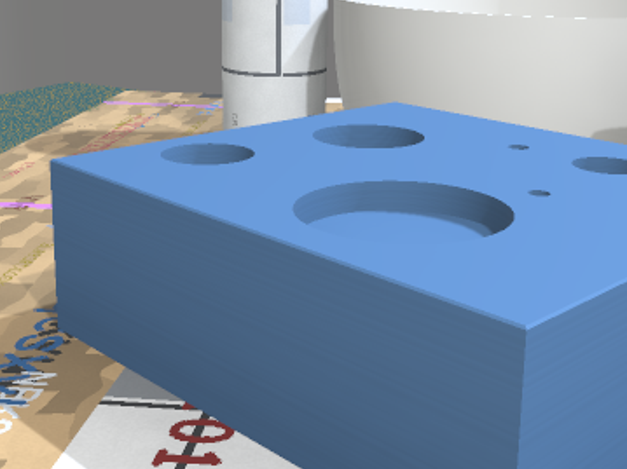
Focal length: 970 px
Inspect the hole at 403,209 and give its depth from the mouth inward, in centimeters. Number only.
0.8
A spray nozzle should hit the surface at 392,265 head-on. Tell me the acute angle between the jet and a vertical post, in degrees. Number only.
0
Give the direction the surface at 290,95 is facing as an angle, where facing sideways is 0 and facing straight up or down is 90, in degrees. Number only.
0
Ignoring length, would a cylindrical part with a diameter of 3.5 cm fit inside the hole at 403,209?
yep
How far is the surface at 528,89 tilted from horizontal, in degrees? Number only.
85
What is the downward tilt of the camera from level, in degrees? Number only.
18
